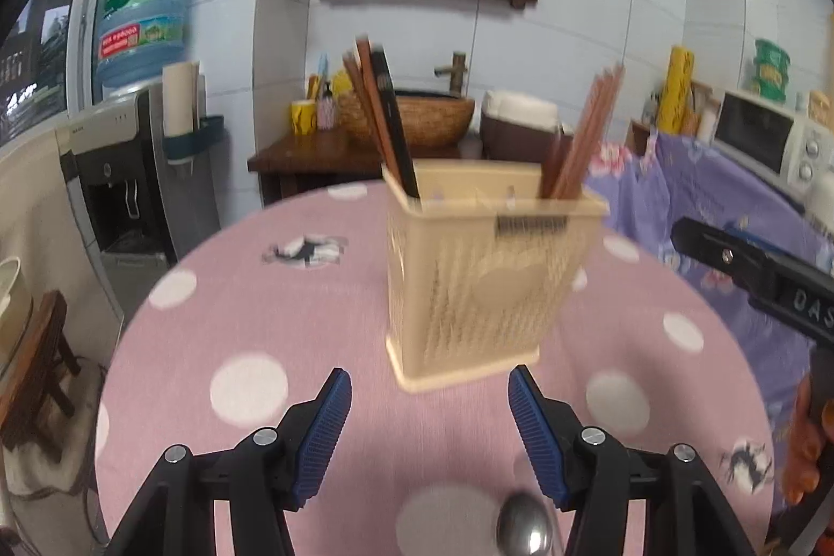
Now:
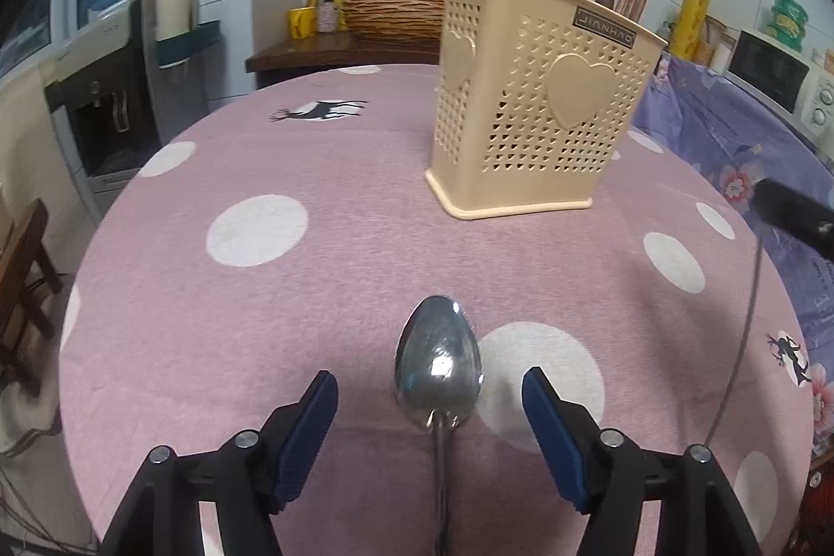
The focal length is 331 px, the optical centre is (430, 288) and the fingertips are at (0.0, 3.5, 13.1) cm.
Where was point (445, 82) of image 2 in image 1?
[391, 278]
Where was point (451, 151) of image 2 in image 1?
[399, 335]
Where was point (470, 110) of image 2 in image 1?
[406, 315]
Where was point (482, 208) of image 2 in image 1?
[429, 378]
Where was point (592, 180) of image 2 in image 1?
[536, 339]
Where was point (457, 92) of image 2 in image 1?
[397, 293]
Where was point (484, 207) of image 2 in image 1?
[431, 377]
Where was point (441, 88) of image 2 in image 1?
[389, 279]
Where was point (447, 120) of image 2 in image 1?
[395, 308]
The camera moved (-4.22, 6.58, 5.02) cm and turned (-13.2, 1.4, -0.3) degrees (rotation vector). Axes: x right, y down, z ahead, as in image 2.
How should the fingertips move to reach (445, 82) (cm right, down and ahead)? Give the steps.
Match in image 1: (391, 278)
Lens distortion: too large to triangulate
Estimated depth ≈ 17.4 cm
Right of the camera ≈ 0.9 cm
Down from the camera ≈ -12.6 cm
Offset = (right, down, depth) - fingertips = (0.9, -12.6, 17.4) - (0.0, 3.5, 13.1) = (0.9, -16.1, 4.3) cm
Between the fingers? no
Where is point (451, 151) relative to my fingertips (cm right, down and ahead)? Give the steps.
Match in image 1: (399, 335)
Lens distortion: too large to triangulate
Estimated depth ≈ 19.5 cm
Right of the camera ≈ 1.4 cm
Down from the camera ≈ -8.6 cm
Offset = (right, down, depth) - fingertips = (1.4, -8.6, 19.5) - (0.0, 3.5, 13.1) = (1.4, -12.1, 6.4) cm
Between the fingers? no
